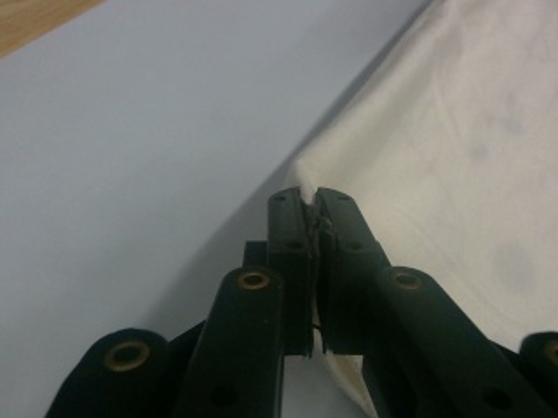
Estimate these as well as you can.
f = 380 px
**Question:** How far does the camera sit from the cream cloth at column 469, row 157 in cm?
**Answer:** about 18.9 cm

**Question:** Estimate, in the real 3D scene, the distance from point column 450, row 265 to point column 393, row 314. Measure in cm.
**Answer:** about 10.7 cm

**Question:** Okay, how far behind point column 450, row 265 does point column 541, row 103 sit in cm?
**Answer:** about 5.7 cm

**Question:** Could you work out the distance between point column 459, row 324 and the cream cloth at column 469, row 157 in cm?
**Answer:** about 14.9 cm

**Question:** distance point column 37, row 183 and point column 541, row 103
Measure in cm.
**Answer:** about 26.8 cm

**Question:** For the log: distance between point column 424, row 154 and point column 168, row 147 in cm?
**Answer:** about 12.5 cm

**Question:** what depth is point column 424, row 154 at
Measure in cm.
**Answer:** about 18.4 cm

